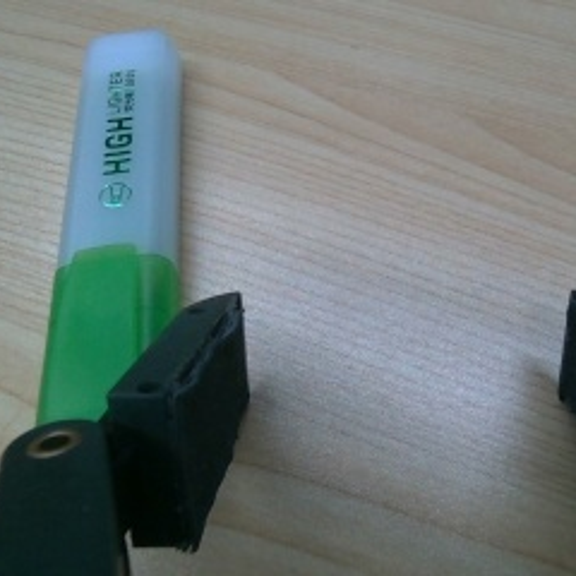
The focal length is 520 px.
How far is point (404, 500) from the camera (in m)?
0.099
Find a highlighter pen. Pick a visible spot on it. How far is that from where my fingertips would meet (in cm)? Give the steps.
Where the fingertips would meet: pixel (400, 318), depth ≈ 11.2 cm
Highlighter pen: pixel (118, 277), depth ≈ 10.6 cm
Forward = object depth - fingertip depth = 10.6 - 11.2 = -0.6 cm
Right of the fingertips ≈ -5.8 cm
Down from the fingertips ≈ -0.9 cm
Straight-line distance = sqrt(forward^2 + right^2 + down^2) = sqrt((-0.6)^2 + (-5.8)^2 + (-0.9)^2) = 5.9 cm
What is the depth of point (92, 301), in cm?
10.4
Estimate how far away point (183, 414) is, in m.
0.063
